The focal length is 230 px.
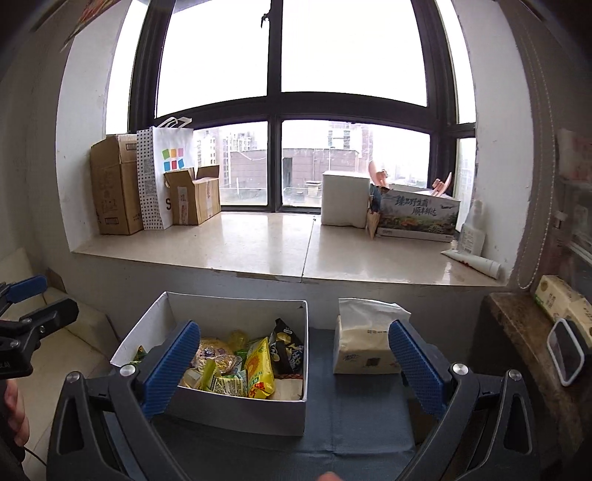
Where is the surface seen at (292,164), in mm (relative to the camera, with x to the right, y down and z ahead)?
(5, -394, 919)

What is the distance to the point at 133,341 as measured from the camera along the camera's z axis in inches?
11.52

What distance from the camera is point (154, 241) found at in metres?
0.656

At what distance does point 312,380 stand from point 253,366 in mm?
122

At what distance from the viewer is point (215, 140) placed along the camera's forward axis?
91.1 centimetres

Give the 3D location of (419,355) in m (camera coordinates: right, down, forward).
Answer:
(0.052, 0.041, 0.076)

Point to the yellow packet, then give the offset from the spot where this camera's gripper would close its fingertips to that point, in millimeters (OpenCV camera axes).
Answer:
(261,366), offset (-45, 124, 172)

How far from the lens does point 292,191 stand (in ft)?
3.185

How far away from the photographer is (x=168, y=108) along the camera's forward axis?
0.865 metres

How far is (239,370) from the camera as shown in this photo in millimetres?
361

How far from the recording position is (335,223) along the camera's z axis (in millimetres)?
783

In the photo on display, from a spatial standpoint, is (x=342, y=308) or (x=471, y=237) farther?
(x=471, y=237)

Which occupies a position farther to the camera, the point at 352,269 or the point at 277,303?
the point at 352,269

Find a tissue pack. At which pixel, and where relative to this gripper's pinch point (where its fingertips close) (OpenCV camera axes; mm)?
(365,348), offset (121, 117, 216)

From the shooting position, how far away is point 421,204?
63.5 centimetres

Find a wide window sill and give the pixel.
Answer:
(259,244)

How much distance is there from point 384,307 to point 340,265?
0.559ft

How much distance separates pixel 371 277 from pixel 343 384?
8.79 inches

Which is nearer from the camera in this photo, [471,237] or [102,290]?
[471,237]

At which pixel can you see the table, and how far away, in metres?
[352, 407], 0.308 metres

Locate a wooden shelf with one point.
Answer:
(518, 326)

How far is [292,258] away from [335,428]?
0.379m
